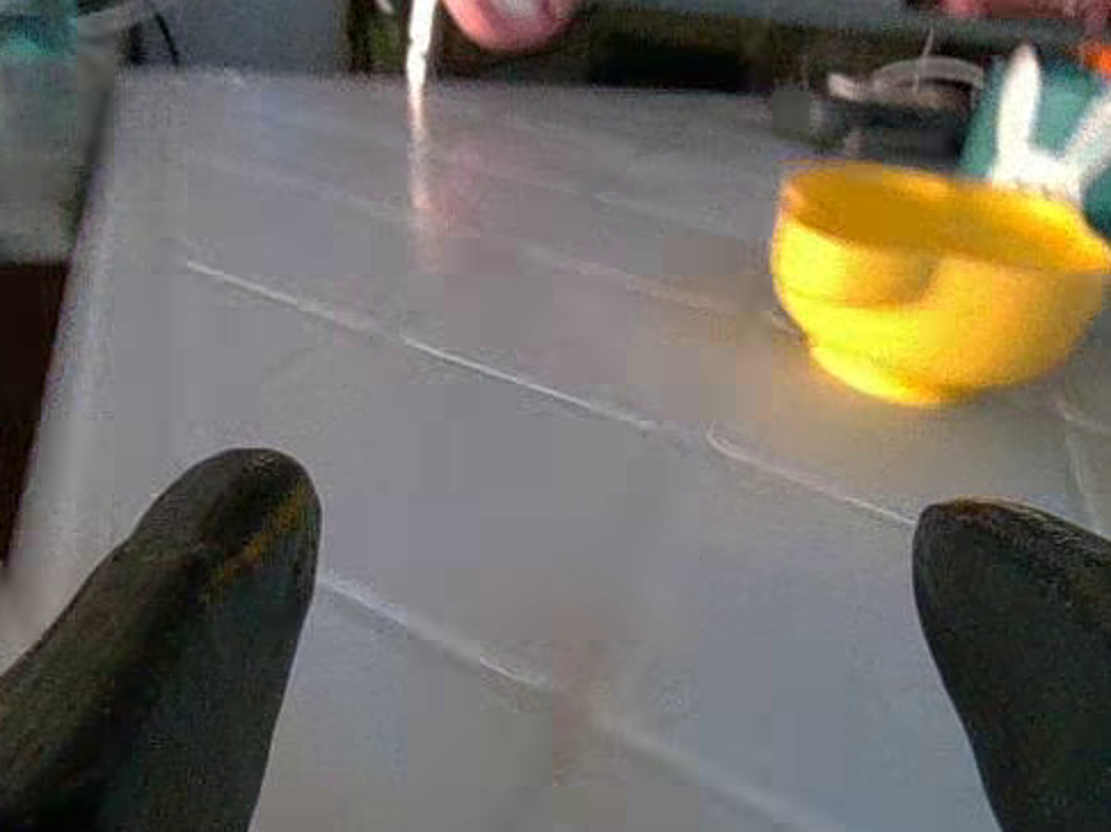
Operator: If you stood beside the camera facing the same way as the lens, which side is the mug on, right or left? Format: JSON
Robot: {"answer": "right"}
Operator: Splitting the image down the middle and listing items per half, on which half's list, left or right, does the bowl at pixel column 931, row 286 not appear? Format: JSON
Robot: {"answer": "left"}
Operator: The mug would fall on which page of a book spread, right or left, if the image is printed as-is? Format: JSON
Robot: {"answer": "right"}
